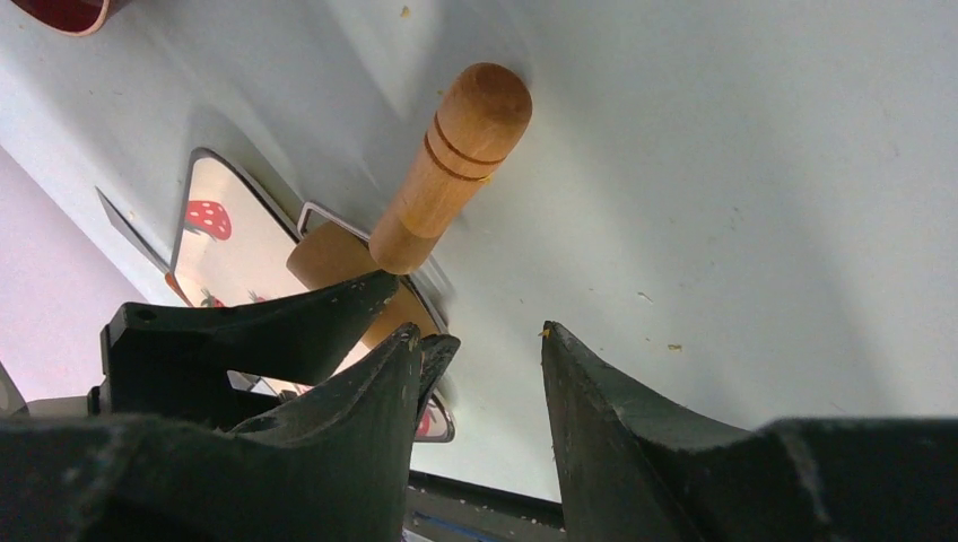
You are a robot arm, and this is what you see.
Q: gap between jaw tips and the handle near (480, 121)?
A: 64 millimetres
